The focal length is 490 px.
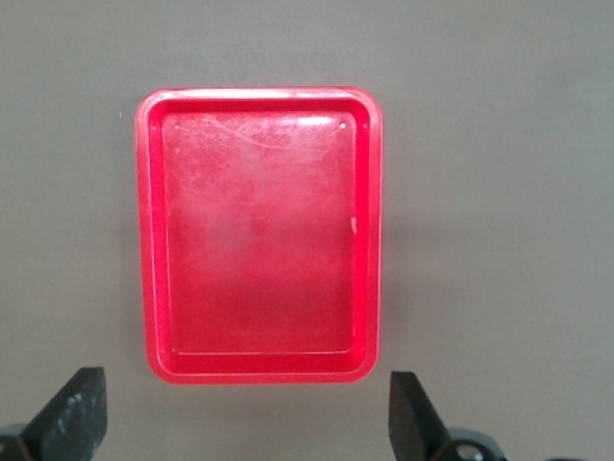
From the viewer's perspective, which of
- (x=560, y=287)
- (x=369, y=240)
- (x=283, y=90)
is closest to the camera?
(x=283, y=90)

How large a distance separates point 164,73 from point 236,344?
0.33 meters

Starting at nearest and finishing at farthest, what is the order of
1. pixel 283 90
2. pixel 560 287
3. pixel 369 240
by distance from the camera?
pixel 283 90 < pixel 369 240 < pixel 560 287

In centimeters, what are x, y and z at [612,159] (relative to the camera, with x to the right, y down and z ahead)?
(35.0, -8.2, 56.4)

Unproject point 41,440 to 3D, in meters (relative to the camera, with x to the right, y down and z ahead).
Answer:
(-0.063, 0.050, 0.113)

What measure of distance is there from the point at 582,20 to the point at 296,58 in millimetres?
319

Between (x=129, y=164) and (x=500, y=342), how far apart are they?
48.7cm

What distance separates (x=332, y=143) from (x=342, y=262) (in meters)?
0.14

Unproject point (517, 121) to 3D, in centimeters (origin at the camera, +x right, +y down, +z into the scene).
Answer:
(23.7, -12.4, 55.1)

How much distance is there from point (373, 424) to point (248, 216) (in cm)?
29.9

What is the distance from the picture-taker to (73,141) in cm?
53.2

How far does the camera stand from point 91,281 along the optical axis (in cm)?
56.2

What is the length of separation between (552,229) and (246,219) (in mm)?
356

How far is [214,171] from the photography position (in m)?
0.55

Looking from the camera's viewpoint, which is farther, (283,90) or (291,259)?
(291,259)

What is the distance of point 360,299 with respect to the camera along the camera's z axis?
0.57m

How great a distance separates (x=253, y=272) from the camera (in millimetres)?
568

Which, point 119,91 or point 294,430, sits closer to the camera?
point 119,91

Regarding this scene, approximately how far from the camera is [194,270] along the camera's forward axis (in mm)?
564

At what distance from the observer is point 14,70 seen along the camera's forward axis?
0.52 meters

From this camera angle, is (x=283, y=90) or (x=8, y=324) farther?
(x=8, y=324)

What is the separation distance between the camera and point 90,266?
559 mm

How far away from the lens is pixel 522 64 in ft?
1.77
